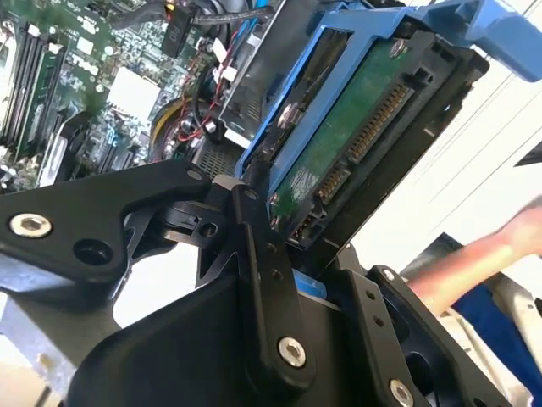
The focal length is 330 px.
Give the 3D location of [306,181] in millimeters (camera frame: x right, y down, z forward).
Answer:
(11, -8, 110)

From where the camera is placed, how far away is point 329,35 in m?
0.14

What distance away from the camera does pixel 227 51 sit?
0.964 ft

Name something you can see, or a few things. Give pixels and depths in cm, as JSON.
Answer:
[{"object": "disk", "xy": [351, 127], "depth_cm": 9.8}]

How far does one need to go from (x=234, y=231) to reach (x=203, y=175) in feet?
0.08

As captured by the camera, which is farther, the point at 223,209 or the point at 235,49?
the point at 235,49

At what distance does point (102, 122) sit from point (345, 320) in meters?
0.38

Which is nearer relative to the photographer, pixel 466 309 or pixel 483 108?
pixel 483 108

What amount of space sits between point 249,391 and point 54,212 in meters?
0.05

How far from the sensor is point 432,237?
1.684 ft

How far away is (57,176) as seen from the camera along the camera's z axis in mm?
341

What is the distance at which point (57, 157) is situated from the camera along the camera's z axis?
12.83 inches

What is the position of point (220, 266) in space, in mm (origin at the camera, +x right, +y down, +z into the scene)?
(-14, 17, 94)

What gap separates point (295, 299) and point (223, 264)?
0.03 meters

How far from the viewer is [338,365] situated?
75 mm

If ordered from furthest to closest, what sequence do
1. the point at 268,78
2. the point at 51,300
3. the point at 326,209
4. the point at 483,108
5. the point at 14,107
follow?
the point at 483,108
the point at 14,107
the point at 268,78
the point at 326,209
the point at 51,300

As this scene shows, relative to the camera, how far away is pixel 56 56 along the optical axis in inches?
13.36

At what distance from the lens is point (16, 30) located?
0.33 m
